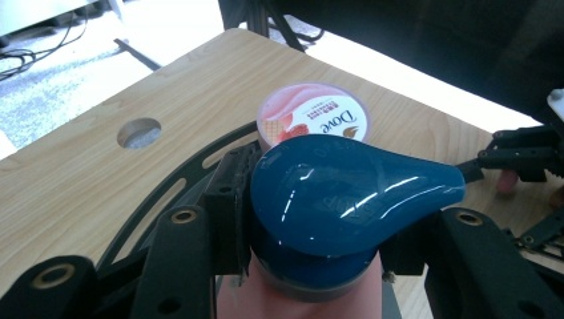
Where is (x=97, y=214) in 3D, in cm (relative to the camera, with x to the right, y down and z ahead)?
(-17.3, 5.2, 26.9)

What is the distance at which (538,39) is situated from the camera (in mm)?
827

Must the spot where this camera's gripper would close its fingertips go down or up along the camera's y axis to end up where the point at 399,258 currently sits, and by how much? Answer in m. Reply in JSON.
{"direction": "down", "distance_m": 0.021}

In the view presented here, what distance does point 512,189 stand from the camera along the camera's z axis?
0.28 m

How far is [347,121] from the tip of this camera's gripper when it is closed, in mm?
141

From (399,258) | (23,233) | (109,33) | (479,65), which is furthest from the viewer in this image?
(109,33)

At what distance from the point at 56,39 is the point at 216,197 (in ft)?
6.88

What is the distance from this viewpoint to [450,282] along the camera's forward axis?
6.6cm

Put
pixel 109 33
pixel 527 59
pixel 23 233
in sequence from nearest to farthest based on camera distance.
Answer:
pixel 23 233, pixel 527 59, pixel 109 33

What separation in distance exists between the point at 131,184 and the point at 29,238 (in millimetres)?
92

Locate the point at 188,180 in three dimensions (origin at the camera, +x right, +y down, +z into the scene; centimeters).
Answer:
(-8.8, 1.9, 27.0)

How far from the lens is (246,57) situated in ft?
1.39

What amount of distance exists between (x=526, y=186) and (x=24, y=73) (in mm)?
1940

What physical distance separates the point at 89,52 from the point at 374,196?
1.89 meters

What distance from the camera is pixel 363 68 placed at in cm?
130.4

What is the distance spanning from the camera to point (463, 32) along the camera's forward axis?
954 mm

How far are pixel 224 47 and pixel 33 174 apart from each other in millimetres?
292

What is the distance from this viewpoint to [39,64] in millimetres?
1465

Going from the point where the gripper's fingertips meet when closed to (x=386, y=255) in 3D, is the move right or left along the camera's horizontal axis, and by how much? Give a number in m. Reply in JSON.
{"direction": "right", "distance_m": 0.022}

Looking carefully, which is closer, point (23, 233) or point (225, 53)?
point (23, 233)

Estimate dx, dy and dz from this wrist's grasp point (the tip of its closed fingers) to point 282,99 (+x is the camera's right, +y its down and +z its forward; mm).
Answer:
(-9, -62, 145)

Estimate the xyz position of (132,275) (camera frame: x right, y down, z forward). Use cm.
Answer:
(-3.5, 2.7, 6.8)

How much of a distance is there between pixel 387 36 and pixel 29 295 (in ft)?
4.28

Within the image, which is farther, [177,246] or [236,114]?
[236,114]

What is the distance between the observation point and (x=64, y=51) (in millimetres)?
1537

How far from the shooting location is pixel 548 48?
2.700 ft
